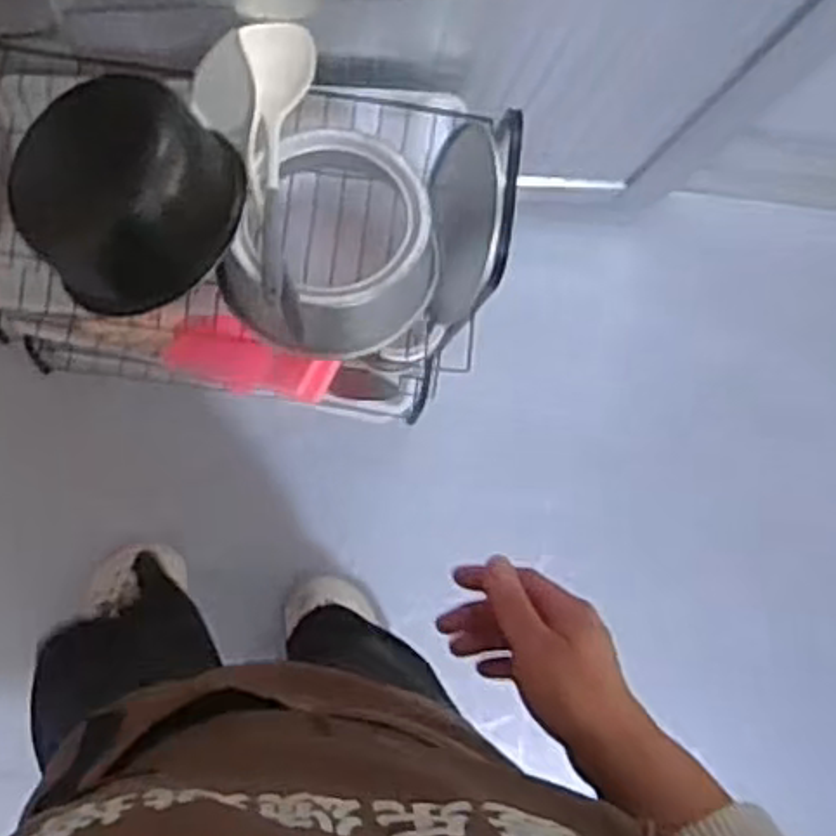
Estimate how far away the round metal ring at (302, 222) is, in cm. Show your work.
Opposite edges: (326, 128), (326, 359)
Physical size ≈ 21.1 cm
Size in the image = 359 - 128 = 231 px
Focal length ≈ 1060 px
Depth = focal length × physical size / size in the image = 1060 × 21.1 / 231 = 96.8 cm
